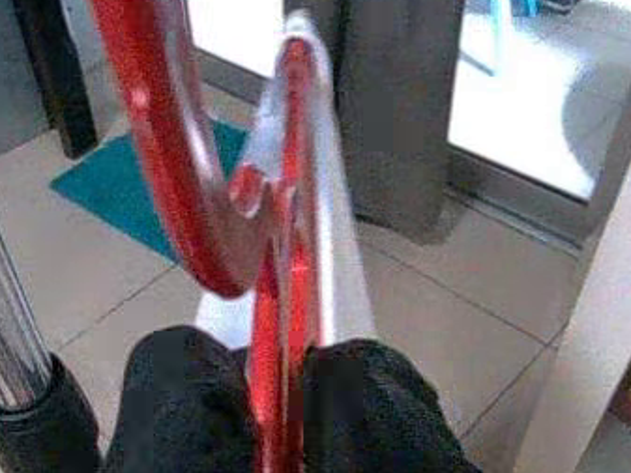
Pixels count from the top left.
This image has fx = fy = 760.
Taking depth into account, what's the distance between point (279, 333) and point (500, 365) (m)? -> About 1.03 meters
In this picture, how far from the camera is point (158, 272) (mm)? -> About 1225 millimeters
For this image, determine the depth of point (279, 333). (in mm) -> About 92 millimeters
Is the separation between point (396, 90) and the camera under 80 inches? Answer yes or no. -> Yes
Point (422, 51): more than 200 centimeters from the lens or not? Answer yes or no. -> No
